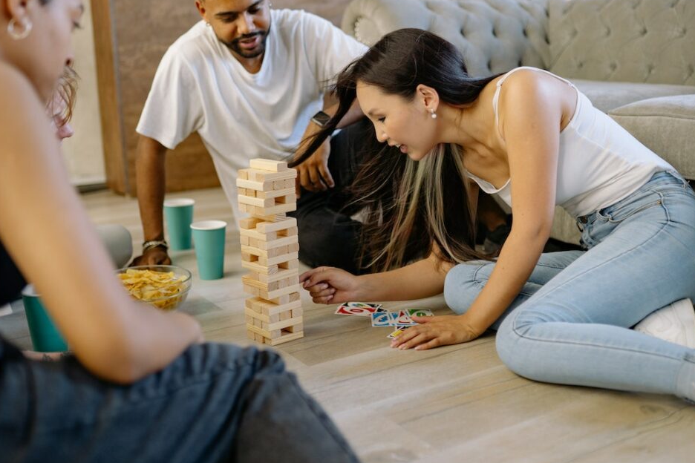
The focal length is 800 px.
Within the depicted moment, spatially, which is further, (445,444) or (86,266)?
(445,444)

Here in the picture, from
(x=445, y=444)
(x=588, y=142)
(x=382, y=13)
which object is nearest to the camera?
(x=445, y=444)

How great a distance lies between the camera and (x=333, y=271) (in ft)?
6.49

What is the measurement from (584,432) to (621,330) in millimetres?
204

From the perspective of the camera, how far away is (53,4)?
90 cm

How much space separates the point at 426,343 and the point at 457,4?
1.95 metres

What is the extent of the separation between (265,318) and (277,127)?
87 cm

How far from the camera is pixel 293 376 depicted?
3.47 ft

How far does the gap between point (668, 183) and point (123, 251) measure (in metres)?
1.54

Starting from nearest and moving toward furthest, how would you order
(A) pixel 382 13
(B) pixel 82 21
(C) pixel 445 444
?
(C) pixel 445 444 → (A) pixel 382 13 → (B) pixel 82 21

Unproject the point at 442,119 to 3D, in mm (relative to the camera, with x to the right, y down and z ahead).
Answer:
(212, -250, 1773)

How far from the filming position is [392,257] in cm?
219

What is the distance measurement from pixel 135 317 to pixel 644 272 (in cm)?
110

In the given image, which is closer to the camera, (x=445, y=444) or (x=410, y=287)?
(x=445, y=444)

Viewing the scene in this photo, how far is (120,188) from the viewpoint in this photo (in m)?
3.76

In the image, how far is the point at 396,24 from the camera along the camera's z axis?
2988 mm

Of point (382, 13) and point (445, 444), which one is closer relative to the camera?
point (445, 444)

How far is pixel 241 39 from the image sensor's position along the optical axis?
234 cm

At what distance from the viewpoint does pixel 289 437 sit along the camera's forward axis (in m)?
0.97

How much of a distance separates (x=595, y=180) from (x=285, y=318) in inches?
30.4

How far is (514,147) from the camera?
1.62 meters

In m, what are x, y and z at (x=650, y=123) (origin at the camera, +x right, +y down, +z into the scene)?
(0.80, -0.29, 2.08)

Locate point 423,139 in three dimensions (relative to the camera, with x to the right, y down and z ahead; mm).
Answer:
(169, -204, 1760)
